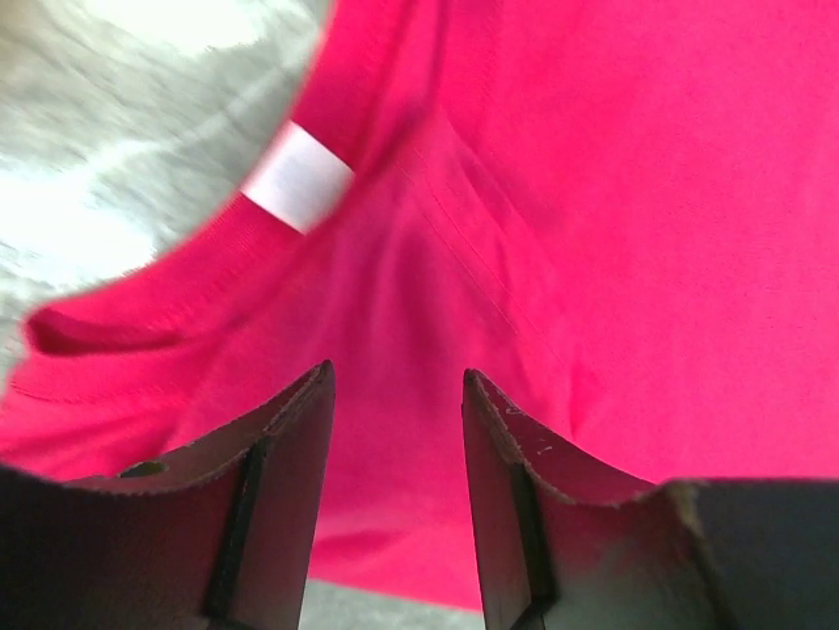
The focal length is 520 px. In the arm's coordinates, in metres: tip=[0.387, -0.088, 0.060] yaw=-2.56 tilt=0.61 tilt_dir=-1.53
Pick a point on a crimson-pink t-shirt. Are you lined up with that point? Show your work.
Crimson-pink t-shirt: at (586, 210)
Spot straight below the gripper: (365, 331)
Error right in the picture ≈ 0.092 m
Error up in the picture ≈ 0.038 m
Picture right, in the arm's axes = (cos(yaw), sin(yaw)) = (cos(-2.56), sin(-2.56)) = (-0.836, -0.549)
Picture up, in the arm's axes = (-sin(yaw), cos(yaw)) = (0.549, -0.836)
Move = error right × picture right + error up × picture up = 0.092 × (-0.836, -0.549) + 0.038 × (0.549, -0.836) = (-0.056, -0.082) m
Goal = tip + move = (0.387, -0.088) + (-0.056, -0.082) = (0.331, -0.170) m
Length of the move = √((-0.056)² + (-0.082)²) = 0.099 m
Lined up (within 0.02 m)? 0.099 ≥ 0.02, so no
